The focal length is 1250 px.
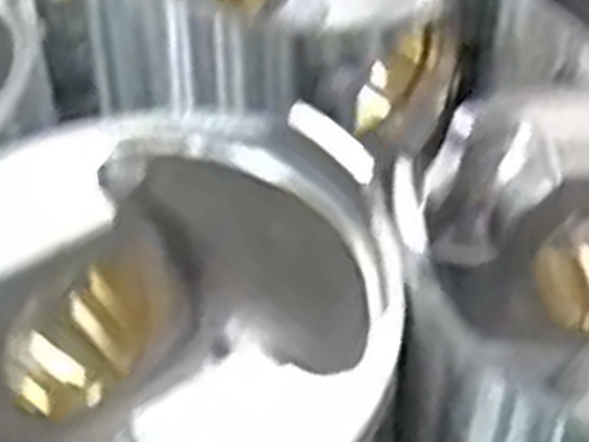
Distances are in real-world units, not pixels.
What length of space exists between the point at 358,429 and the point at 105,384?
7.9 cm

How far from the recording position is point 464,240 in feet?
0.99

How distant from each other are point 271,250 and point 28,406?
6.5 centimetres

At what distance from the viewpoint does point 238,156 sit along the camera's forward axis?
28.7 cm

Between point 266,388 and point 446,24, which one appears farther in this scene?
point 446,24

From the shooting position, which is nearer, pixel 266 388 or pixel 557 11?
pixel 266 388

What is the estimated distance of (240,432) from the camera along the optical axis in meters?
0.23

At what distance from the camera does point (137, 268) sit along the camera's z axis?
29.0 centimetres

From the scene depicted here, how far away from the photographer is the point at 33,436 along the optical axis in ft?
0.94

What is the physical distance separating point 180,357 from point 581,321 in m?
0.10

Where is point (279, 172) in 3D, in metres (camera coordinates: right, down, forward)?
(-0.003, -0.011, 0.283)

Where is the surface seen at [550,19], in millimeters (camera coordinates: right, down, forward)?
(67, -52, 325)

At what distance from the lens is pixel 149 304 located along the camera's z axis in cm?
29.1

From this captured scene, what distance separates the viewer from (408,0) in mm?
358

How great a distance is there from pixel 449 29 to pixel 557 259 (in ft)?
0.25

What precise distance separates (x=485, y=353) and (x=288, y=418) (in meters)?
0.09

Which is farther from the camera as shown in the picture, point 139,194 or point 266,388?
point 139,194

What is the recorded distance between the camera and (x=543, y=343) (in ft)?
1.03

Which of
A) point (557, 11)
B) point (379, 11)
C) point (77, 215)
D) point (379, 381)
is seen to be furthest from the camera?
point (379, 11)

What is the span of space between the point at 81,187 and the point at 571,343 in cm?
12.6

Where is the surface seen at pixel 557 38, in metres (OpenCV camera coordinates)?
(0.068, -0.047, 0.323)

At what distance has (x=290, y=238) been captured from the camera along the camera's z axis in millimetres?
290

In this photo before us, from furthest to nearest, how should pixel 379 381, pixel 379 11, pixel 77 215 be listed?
pixel 379 11 > pixel 77 215 > pixel 379 381
